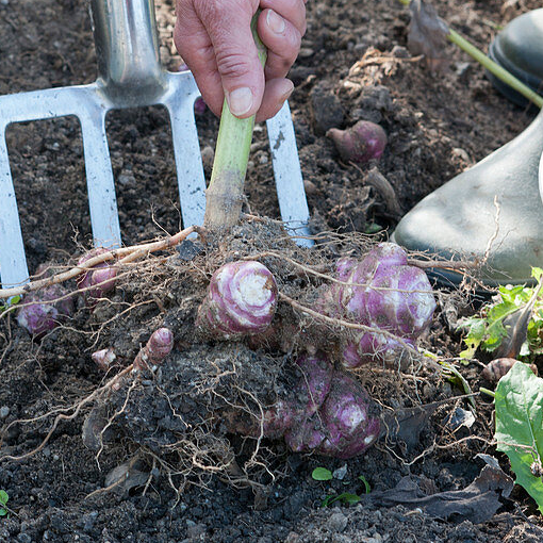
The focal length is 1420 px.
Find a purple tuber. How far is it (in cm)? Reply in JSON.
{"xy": [380, 301], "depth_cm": 82.2}
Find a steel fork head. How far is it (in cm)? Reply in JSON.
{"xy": [118, 66], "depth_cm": 102.2}
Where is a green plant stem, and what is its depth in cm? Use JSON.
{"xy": [242, 126], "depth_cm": 89.6}
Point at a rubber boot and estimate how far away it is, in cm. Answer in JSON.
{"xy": [495, 206], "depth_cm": 100.7}
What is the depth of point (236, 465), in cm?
83.2
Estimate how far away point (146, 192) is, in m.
1.043
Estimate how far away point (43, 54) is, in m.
1.149
